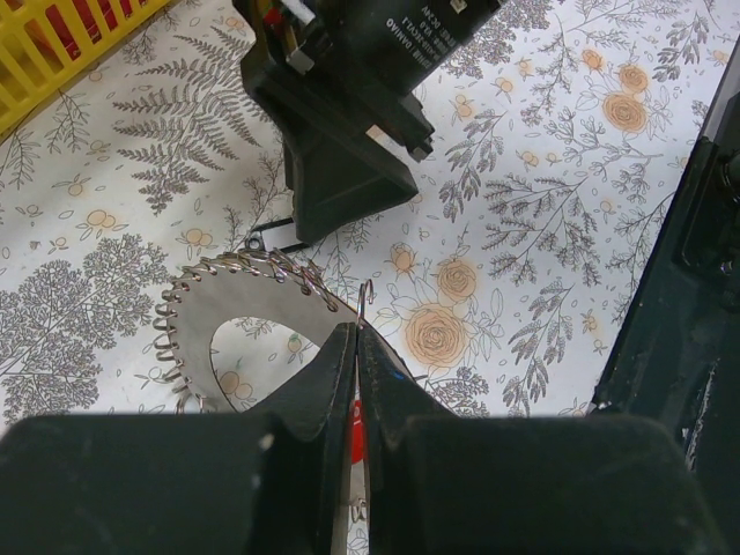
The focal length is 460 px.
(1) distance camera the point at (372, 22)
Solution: 0.178 m
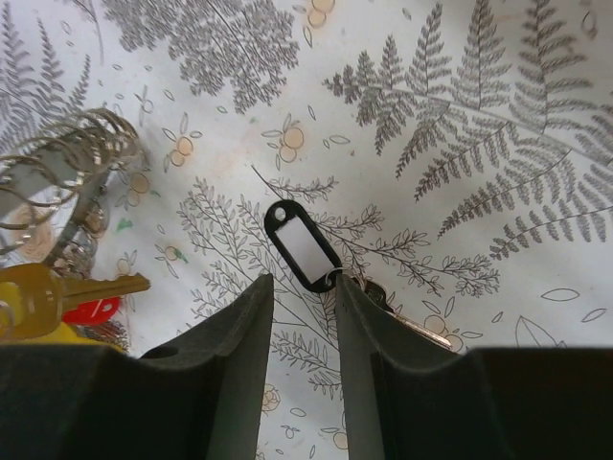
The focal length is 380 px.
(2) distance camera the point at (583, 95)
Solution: 0.135 m
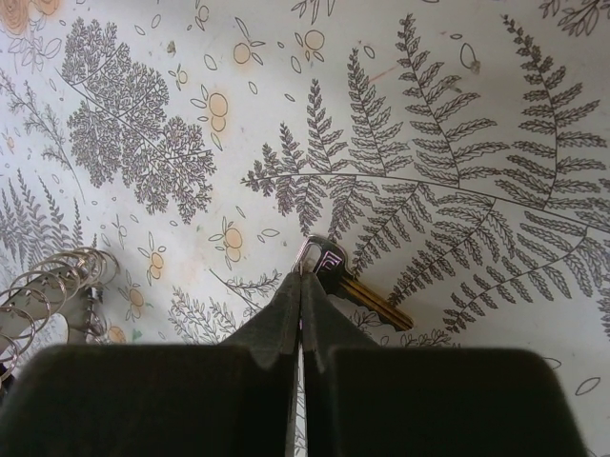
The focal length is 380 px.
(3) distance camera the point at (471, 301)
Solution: 0.126 m
